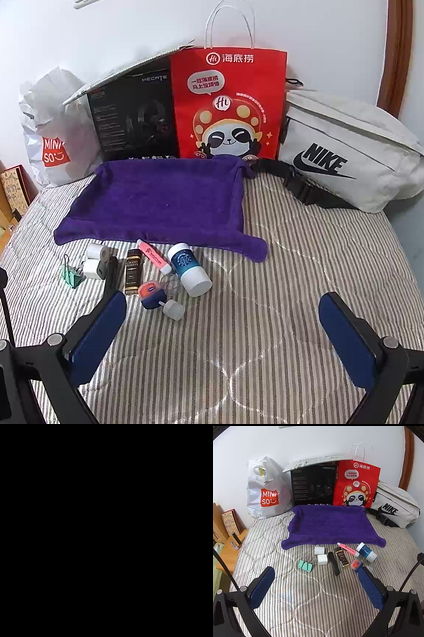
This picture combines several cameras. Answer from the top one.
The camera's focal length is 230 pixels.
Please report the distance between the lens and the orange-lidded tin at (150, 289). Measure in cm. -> 29.0
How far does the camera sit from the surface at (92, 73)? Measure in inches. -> 18.7
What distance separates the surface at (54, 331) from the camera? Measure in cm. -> 25.0
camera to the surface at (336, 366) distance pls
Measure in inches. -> 8.0
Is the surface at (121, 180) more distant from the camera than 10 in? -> yes
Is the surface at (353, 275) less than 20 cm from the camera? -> no
